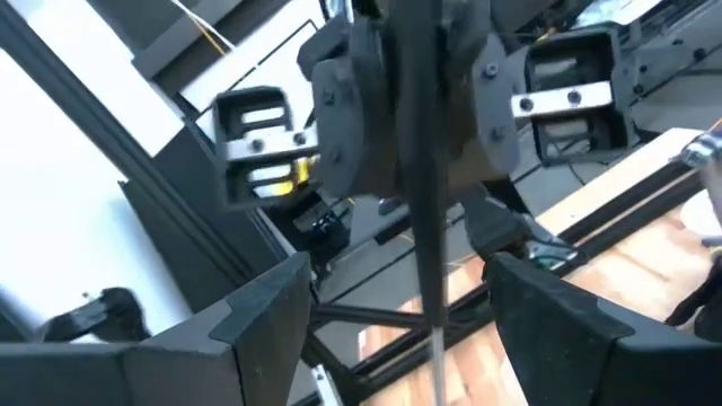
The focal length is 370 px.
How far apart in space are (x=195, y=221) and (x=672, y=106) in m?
2.773

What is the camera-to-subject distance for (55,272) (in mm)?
2242

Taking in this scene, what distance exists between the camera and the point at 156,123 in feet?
9.643

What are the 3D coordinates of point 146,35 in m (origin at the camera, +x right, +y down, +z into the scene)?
(-1.777, -1.339, 2.897)

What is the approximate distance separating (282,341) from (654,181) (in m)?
0.730

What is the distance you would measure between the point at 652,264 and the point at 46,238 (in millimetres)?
3043

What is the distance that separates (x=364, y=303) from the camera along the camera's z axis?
2.585 m

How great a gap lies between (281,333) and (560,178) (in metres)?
2.550

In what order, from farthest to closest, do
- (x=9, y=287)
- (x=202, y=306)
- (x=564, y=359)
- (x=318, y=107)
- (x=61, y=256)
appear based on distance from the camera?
(x=202, y=306) → (x=61, y=256) → (x=9, y=287) → (x=318, y=107) → (x=564, y=359)

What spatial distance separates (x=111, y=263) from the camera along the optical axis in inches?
100.97

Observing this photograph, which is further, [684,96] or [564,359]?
[684,96]

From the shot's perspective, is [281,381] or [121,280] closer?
[281,381]

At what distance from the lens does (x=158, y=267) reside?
285.0cm

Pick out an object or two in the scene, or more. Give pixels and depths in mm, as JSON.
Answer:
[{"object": "dark shaft", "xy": [423, 214], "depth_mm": 112}]

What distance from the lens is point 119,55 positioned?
287.0cm

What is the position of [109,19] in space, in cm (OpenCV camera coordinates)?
(-203.6, -144.3, 285.1)

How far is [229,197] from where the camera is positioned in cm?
17.3

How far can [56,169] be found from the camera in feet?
8.628
